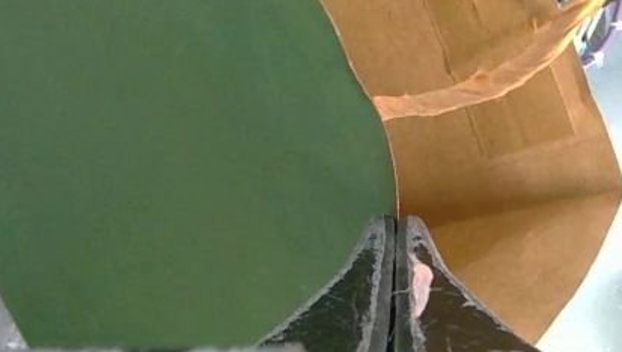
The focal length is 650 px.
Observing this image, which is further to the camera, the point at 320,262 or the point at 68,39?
the point at 68,39

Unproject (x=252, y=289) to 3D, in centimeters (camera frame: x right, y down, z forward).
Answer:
(-1.6, 3.2, 18.8)

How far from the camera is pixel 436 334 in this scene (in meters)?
0.078

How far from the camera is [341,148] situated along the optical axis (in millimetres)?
147

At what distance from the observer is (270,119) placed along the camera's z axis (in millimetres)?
158

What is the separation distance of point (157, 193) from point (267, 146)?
5.7 centimetres

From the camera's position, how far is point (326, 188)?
0.508 feet

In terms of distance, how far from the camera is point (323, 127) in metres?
0.148

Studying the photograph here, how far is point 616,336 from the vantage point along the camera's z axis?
1.840 ft

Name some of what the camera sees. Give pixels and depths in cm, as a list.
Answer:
- matte green paper bag (101,80): 20.2 cm

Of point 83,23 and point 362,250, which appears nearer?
point 362,250

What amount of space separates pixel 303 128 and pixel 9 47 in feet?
0.447

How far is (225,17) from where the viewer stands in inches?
6.07

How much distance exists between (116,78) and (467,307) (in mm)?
140

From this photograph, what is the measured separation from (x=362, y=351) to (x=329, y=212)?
0.272 ft

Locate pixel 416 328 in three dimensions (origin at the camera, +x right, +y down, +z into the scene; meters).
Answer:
(0.013, 0.019, 0.082)

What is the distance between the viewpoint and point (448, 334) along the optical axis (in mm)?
78

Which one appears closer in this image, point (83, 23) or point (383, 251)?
point (383, 251)
